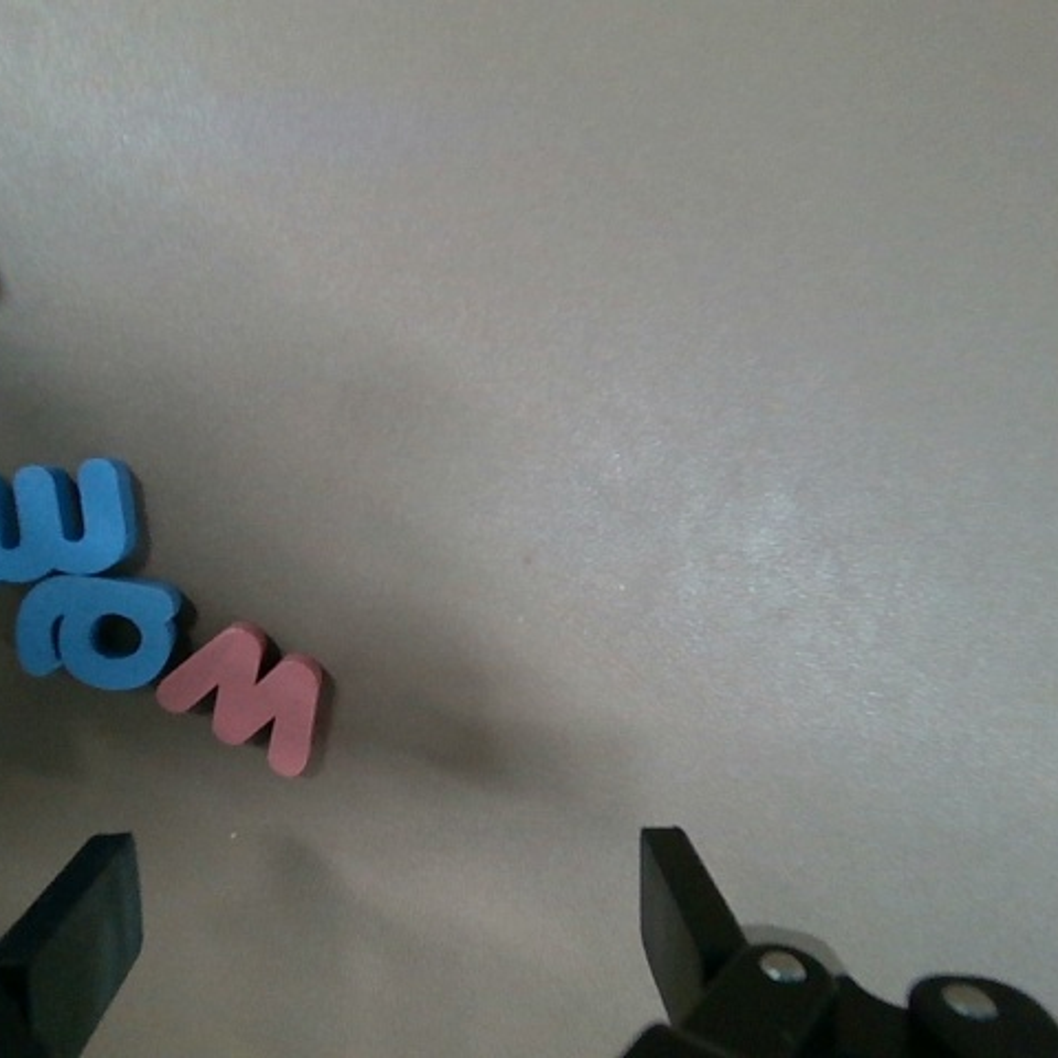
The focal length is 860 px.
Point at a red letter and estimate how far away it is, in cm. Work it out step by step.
Pixel: (283, 699)
Edges: (191, 657), (313, 727)
Size in the image = √((313 − 191)² + (727 − 657)²) = 141 px
Actual size ≈ 3.0 cm
Depth = focal length × actual size / size in the image = 860 × 3.0 / 141 = 18.3 cm
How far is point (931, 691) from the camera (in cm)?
19.3
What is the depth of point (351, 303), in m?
0.183
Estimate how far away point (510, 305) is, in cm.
18.4
